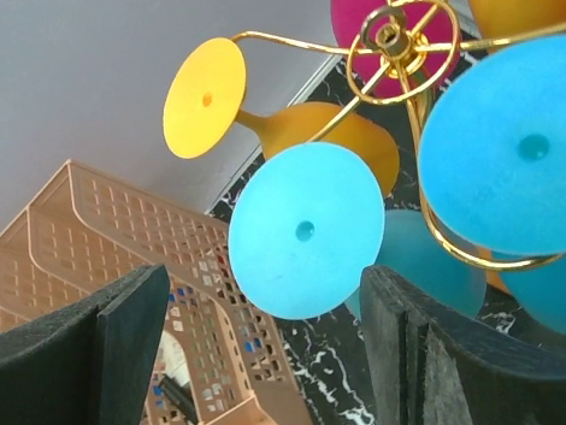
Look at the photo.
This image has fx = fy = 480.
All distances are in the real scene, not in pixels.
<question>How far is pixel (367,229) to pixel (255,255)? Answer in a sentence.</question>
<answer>The distance from pixel (367,229) to pixel (255,255) is 5.2 centimeters.</answer>
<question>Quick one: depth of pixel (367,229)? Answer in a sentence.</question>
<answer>Pixel (367,229) is at a depth of 17.8 centimeters.</answer>
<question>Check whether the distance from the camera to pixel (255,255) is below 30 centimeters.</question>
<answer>yes</answer>
